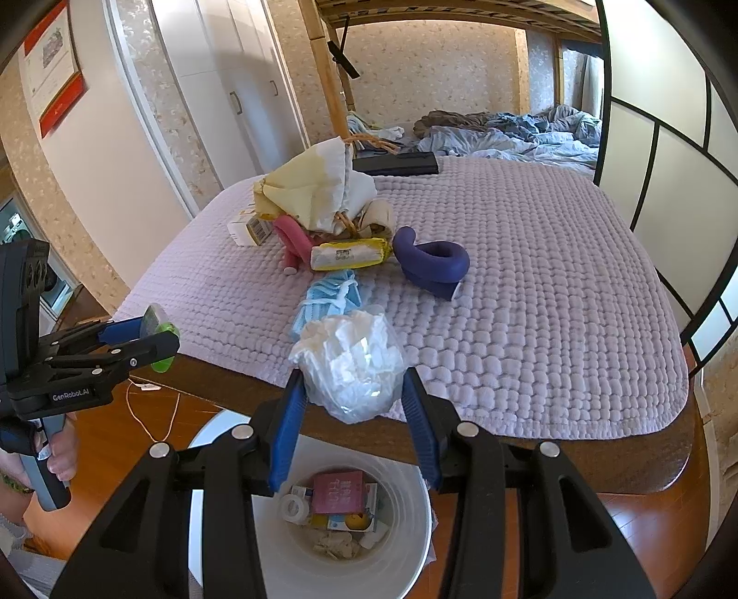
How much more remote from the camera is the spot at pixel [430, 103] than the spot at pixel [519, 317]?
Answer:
That's about 184.4cm.
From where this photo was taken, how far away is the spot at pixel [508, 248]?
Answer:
The spot at pixel [508, 248] sits about 25.1cm away.
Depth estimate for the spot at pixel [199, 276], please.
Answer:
It's 33.7cm away.
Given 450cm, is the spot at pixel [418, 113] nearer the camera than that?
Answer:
Yep
